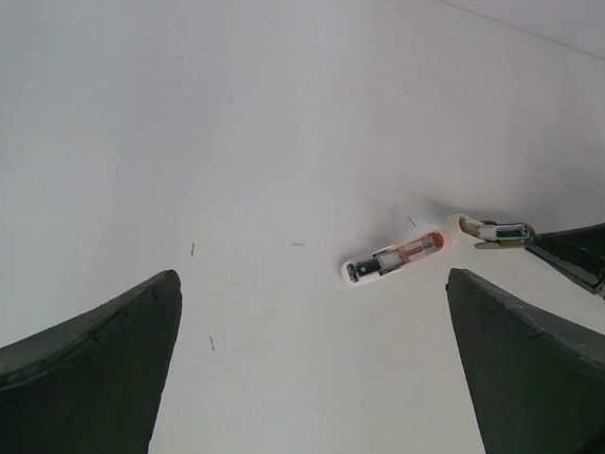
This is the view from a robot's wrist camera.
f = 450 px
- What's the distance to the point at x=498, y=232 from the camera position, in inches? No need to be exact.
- 19 in
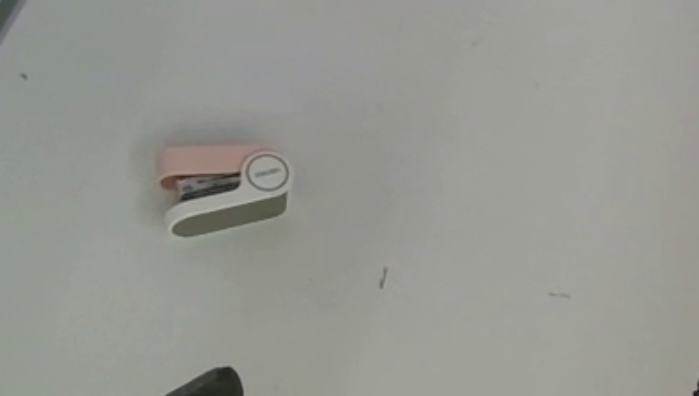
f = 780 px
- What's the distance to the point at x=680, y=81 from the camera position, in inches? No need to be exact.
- 20 in
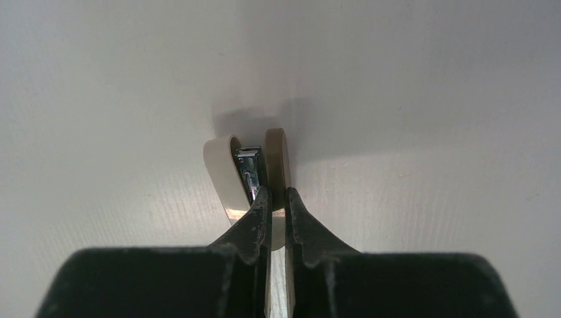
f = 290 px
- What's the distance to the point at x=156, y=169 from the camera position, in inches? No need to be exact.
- 7 in
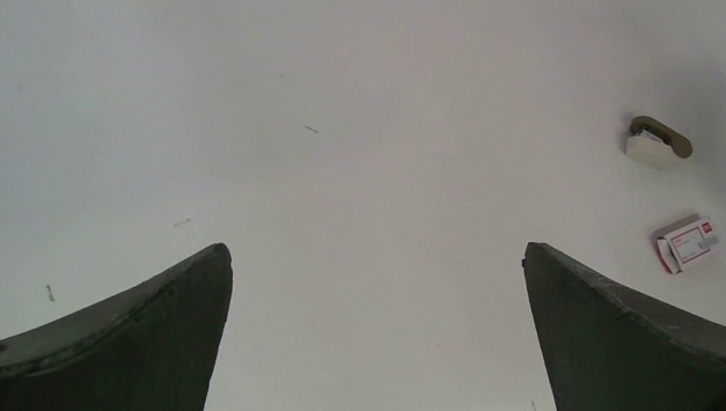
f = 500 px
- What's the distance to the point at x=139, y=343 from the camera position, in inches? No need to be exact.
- 4 in
